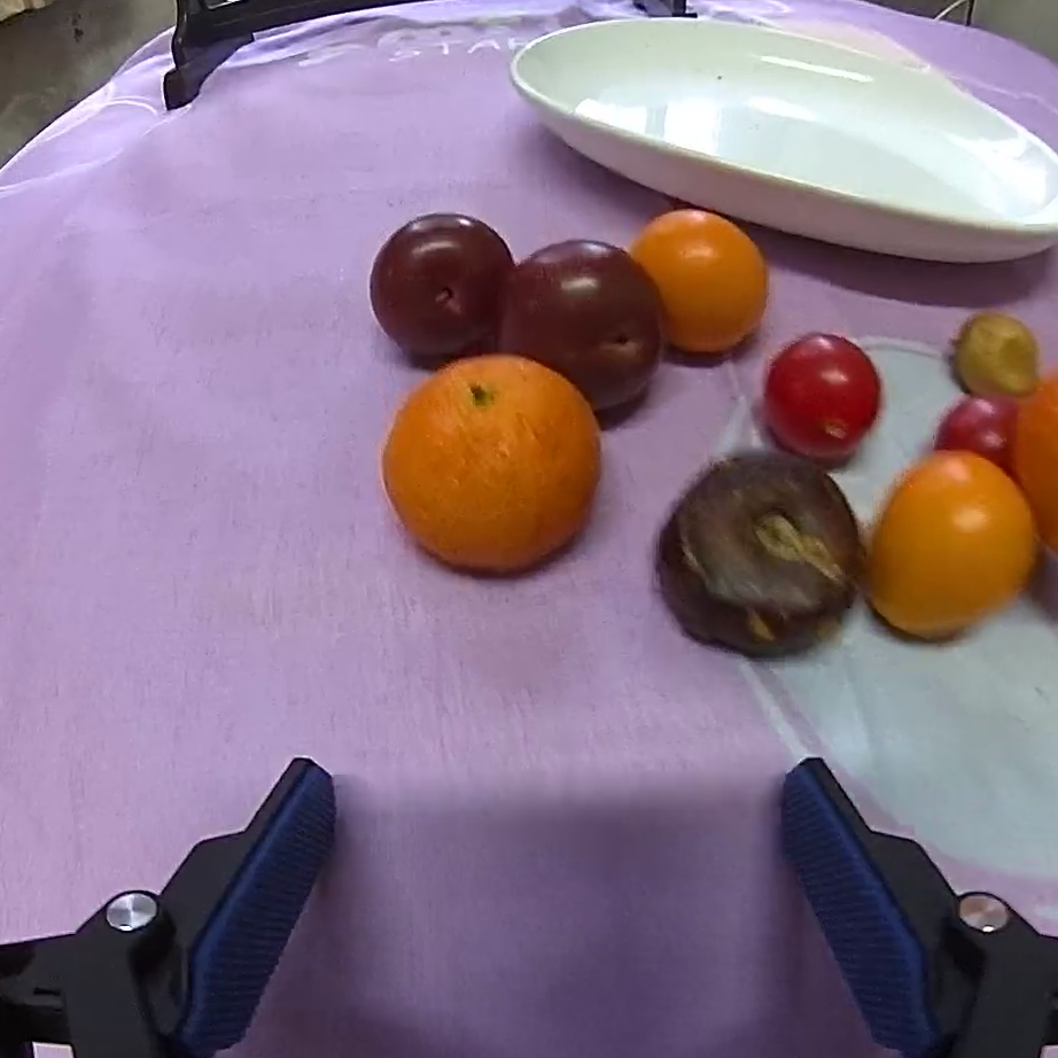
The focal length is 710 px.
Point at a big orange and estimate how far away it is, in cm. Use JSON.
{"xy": [492, 457], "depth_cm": 12.4}
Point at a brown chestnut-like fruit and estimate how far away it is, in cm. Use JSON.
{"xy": [760, 545], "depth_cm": 12.7}
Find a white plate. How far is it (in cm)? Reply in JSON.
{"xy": [830, 141], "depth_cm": 25.9}
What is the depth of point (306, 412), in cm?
17.0
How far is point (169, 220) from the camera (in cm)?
23.2
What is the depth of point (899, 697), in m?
0.129
